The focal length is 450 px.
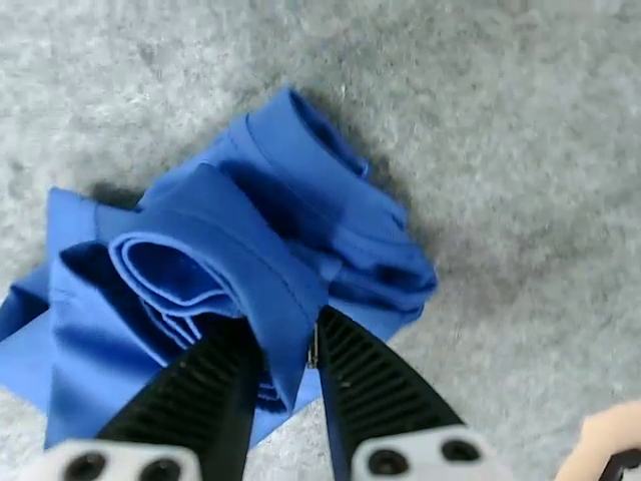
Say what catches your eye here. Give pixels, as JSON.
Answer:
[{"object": "blue shirt", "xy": [249, 225]}]

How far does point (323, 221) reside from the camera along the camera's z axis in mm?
149

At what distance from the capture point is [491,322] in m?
0.201

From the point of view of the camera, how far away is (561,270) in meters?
0.189

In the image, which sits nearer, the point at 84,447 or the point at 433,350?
the point at 84,447

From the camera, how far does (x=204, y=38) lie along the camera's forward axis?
0.155m

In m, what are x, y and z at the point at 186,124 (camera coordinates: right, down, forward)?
(-0.045, -0.041, 0.167)

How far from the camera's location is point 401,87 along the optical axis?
0.527 ft

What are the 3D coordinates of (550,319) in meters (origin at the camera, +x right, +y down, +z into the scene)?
(0.106, 0.036, 0.200)

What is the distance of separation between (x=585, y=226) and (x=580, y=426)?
11.1cm

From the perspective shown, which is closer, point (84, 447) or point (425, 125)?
point (84, 447)

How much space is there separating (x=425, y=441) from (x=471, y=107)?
12.5 cm

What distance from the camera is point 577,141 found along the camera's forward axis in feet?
0.548

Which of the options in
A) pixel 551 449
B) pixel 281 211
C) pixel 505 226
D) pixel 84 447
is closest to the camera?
pixel 84 447

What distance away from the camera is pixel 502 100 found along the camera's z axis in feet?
0.531

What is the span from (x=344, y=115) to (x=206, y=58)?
2.03 inches

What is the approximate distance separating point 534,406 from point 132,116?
220 millimetres

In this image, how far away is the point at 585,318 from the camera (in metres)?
0.199
